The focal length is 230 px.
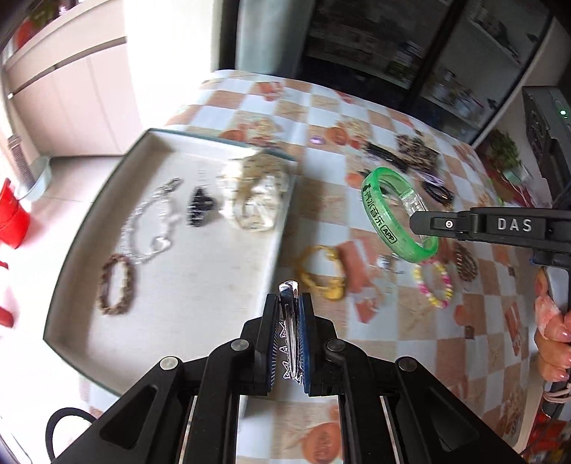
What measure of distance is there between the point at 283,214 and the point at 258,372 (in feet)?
0.565

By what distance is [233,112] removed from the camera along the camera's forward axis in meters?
0.350

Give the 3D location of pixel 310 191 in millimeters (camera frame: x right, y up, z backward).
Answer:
(32, 52, -290)

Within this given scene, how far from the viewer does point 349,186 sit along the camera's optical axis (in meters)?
0.307

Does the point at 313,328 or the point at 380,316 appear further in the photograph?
the point at 380,316

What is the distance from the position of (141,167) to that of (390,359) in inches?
14.94

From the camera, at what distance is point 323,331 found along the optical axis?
9.0 centimetres

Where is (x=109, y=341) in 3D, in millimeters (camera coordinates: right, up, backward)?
(-173, -103, -157)

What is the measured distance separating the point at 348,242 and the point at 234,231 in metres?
0.130

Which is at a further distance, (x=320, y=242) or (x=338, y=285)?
(x=320, y=242)

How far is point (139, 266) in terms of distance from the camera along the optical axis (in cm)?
19.8

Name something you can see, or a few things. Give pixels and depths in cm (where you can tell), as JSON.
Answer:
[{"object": "checkered bench", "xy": [412, 325], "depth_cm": 22.3}, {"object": "silver chain", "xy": [149, 225]}, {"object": "black clip", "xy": [199, 206], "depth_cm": 23.0}, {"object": "shallow grey tray", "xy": [63, 303]}, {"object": "pink-and-yellow bead bracelet", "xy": [435, 284]}, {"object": "silver hair clip", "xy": [289, 322], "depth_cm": 11.4}]

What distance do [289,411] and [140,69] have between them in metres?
0.777

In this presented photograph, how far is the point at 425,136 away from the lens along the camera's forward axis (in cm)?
44.5

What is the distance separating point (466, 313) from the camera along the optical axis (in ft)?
0.786

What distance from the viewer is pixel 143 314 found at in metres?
0.179

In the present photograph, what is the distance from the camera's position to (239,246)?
0.233 m

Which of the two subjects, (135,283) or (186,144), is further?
(186,144)
